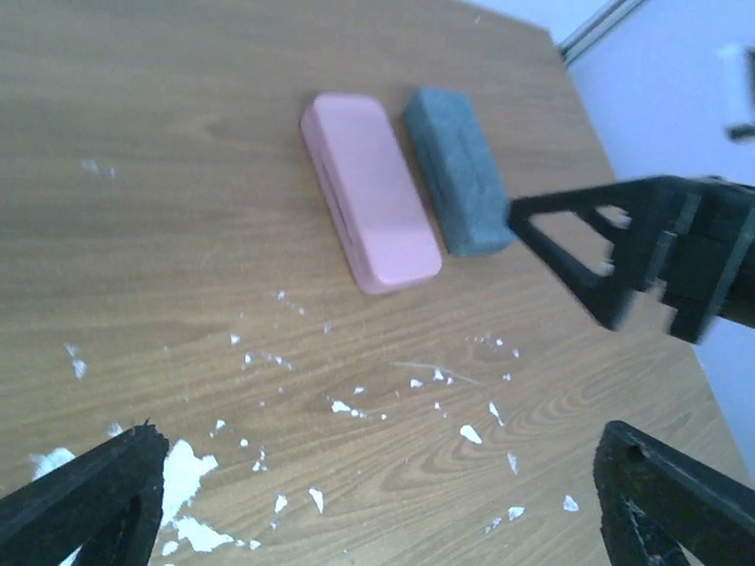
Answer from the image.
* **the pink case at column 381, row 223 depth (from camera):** 348 mm
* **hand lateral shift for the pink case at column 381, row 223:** right 3 mm
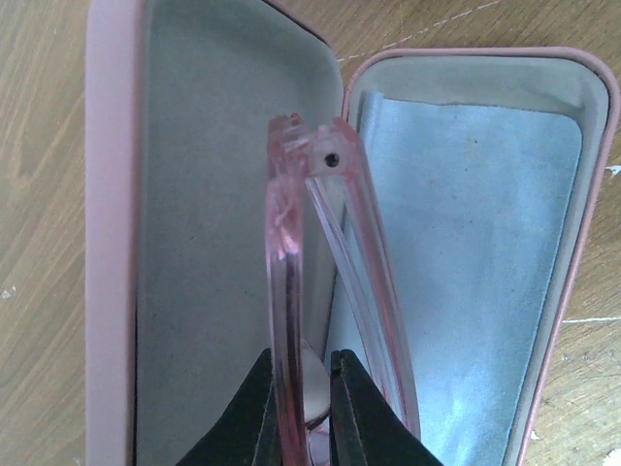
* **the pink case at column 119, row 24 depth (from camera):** 72 mm
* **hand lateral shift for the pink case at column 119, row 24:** left 37 mm
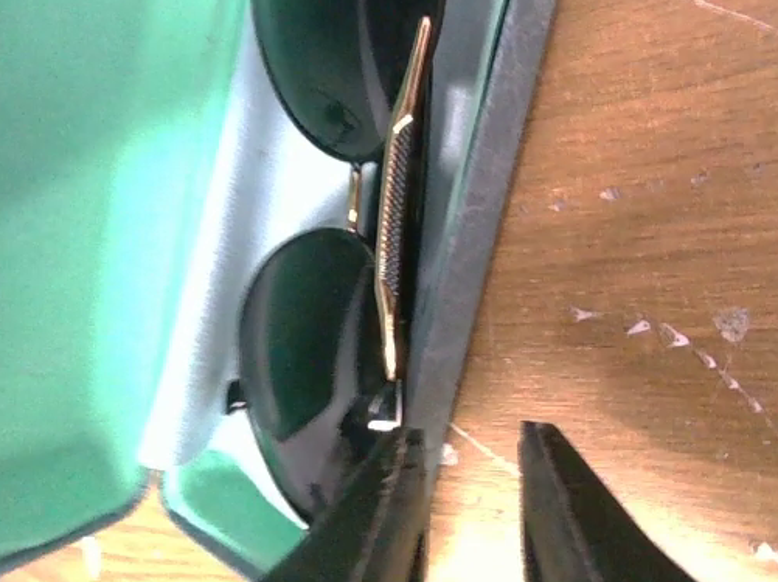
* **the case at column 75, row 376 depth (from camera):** 130 mm
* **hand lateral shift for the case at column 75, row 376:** left 86 mm
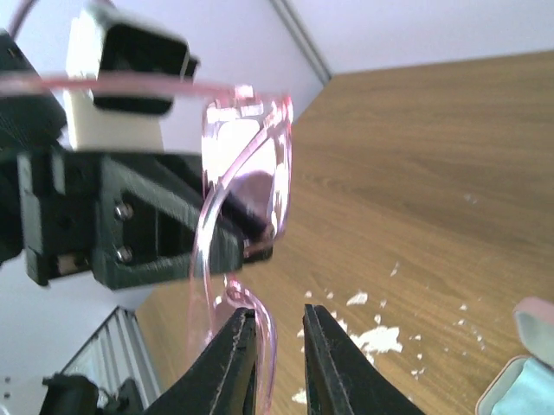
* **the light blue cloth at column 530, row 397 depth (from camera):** 253 mm
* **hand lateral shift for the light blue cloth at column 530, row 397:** right 190 mm
